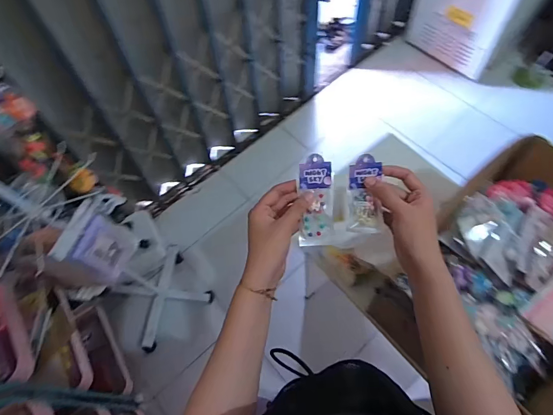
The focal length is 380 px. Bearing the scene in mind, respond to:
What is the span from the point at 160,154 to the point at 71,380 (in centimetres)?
83.7

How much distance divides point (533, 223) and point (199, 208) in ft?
4.651

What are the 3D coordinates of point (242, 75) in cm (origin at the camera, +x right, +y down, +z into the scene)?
(-14.0, -54.1, 155.2)

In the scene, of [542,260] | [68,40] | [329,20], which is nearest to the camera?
[542,260]

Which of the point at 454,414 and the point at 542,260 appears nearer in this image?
the point at 454,414

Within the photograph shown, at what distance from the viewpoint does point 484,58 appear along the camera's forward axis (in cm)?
182.9

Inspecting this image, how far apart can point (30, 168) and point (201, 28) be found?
2.369ft

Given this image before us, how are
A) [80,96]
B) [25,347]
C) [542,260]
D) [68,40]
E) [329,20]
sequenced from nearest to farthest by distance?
[542,260]
[25,347]
[68,40]
[80,96]
[329,20]

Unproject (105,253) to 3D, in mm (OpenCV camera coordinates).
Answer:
(-431, 116, 952)

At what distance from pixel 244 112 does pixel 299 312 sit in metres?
0.907

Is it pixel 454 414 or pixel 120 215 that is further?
pixel 120 215

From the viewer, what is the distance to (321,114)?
199.3 cm

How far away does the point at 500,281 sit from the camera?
69.7 cm

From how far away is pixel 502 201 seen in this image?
714 mm

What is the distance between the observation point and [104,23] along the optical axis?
41.23 inches

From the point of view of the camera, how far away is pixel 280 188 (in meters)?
0.489

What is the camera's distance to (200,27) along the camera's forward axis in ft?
4.164

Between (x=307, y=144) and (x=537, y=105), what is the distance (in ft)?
4.150

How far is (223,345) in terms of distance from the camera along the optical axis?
1.426 ft

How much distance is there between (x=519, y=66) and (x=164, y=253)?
2024 millimetres

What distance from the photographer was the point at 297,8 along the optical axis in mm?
1516

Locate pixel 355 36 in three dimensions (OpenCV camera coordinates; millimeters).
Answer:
(414, -894, 1981)

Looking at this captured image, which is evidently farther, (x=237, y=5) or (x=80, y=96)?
(x=237, y=5)
